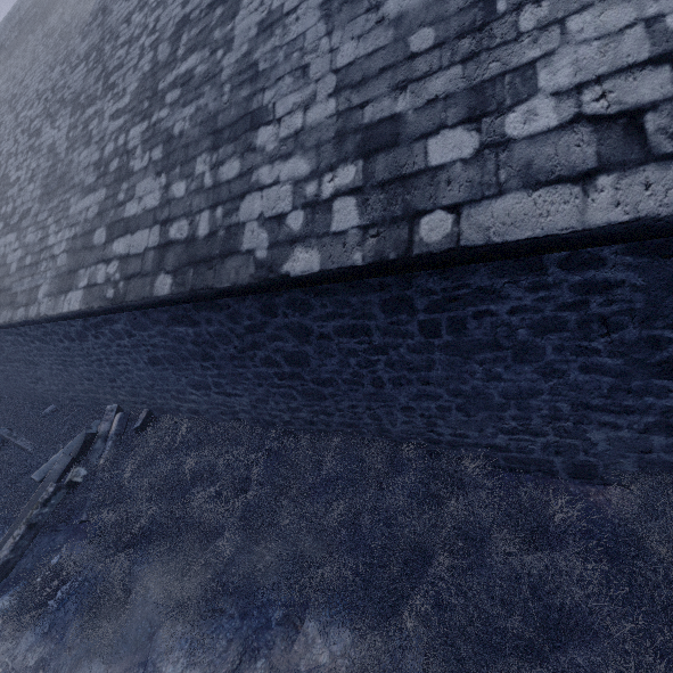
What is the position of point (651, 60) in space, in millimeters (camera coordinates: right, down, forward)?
(1790, -1564, 2029)

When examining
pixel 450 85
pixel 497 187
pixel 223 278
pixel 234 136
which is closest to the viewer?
pixel 497 187

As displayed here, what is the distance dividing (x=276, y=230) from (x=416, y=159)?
139 cm

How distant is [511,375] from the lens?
3.21m

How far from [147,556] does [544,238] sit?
18.7ft

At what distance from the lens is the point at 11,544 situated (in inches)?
219

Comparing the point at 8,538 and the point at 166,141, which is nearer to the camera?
the point at 166,141

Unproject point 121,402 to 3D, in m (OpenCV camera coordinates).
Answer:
(-4.48, 1.37, 7.65)

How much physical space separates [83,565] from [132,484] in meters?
1.13

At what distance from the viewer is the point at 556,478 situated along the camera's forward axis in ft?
11.5

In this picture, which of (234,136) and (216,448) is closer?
(234,136)

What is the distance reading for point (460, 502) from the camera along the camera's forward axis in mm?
3675

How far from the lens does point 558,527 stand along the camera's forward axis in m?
3.28

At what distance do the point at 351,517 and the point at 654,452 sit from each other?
115 inches

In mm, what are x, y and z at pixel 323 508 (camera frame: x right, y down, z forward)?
(-142, 1979, 4230)

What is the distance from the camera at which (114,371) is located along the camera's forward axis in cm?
674

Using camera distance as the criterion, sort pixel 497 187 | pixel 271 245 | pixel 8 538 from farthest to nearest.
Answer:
pixel 8 538, pixel 271 245, pixel 497 187

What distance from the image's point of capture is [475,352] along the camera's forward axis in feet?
10.5

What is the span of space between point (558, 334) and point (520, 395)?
2.52 feet

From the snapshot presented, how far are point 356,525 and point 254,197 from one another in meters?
3.57

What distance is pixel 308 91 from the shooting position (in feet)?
11.3

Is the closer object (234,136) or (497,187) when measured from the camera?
(497,187)

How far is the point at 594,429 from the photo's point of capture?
3228mm
